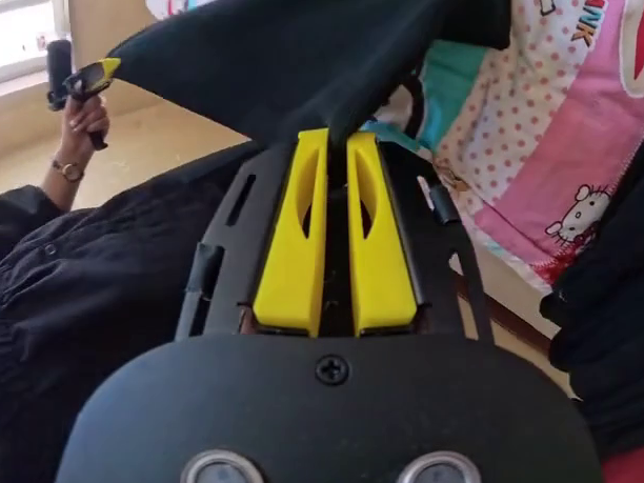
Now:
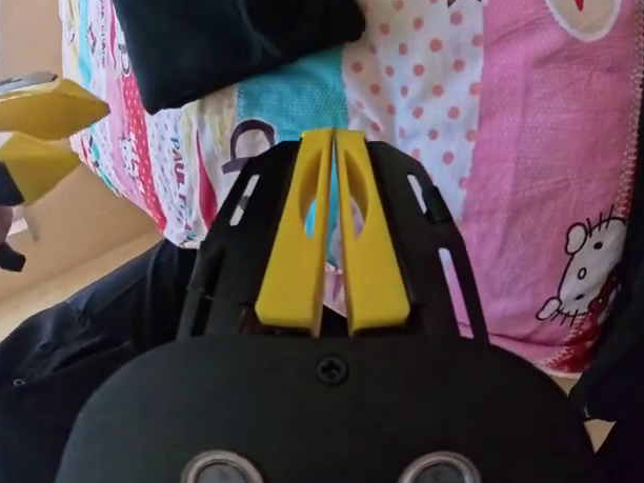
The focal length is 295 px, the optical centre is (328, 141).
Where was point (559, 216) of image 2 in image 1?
[578, 177]
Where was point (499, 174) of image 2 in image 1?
[557, 140]
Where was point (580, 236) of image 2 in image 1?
[585, 192]
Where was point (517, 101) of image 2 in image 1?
[582, 108]
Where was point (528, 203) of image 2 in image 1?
[565, 162]
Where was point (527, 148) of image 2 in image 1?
[577, 134]
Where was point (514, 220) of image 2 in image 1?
[554, 168]
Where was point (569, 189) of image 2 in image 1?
[588, 165]
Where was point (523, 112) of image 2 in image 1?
[583, 114]
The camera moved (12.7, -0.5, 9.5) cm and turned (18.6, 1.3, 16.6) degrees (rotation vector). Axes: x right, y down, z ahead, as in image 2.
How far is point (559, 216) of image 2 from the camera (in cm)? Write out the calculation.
Match in image 1: (578, 177)
Lens distortion: too large to triangulate
Depth ≈ 13.3 cm
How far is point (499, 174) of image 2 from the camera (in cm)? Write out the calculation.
Match in image 1: (557, 140)
Lens distortion: too large to triangulate
Depth ≈ 14.9 cm
